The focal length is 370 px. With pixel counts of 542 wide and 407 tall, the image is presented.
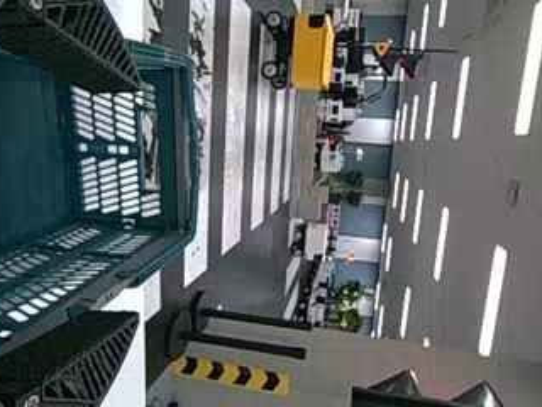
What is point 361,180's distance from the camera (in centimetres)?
1336.8

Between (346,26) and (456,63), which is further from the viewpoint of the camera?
(346,26)

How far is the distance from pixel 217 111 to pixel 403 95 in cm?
1061.5

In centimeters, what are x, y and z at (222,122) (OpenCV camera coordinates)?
(-38.9, -65.2, 298.0)

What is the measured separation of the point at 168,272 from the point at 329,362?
1.299 meters

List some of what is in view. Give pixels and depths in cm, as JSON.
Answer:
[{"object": "crate", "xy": [183, 153], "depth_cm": 39.5}]

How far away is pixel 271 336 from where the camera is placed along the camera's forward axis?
119.92 inches

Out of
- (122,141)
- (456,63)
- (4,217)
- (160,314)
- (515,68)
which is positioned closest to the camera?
(4,217)

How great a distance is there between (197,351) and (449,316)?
4131 millimetres

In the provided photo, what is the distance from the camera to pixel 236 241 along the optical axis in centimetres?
366.6

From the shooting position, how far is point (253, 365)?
2.536 metres

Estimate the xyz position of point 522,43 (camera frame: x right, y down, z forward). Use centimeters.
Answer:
(261.4, -166.7, 371.4)

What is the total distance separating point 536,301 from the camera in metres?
2.997

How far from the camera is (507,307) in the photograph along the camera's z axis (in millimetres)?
3504

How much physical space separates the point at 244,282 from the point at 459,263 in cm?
306.6

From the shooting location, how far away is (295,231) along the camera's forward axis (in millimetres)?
7658

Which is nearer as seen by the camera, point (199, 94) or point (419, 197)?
point (199, 94)

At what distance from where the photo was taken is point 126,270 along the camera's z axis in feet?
1.057
